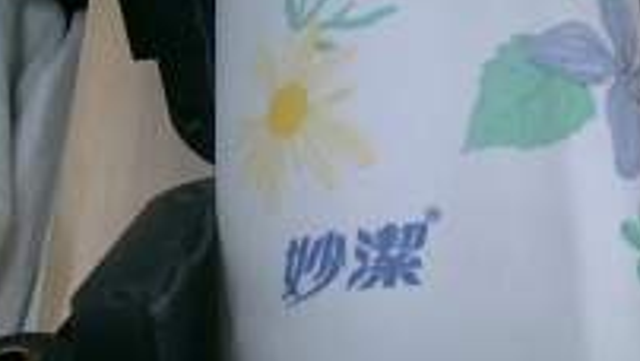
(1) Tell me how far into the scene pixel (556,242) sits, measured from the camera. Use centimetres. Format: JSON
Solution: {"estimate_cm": 6.0}
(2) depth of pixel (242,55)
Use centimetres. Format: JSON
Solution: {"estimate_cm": 7.4}
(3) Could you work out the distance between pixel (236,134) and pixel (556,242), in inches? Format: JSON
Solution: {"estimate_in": 1.4}
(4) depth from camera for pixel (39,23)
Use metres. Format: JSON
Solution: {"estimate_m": 0.275}
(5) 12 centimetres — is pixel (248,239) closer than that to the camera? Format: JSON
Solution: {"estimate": true}
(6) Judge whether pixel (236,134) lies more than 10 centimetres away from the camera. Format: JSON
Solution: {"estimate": false}
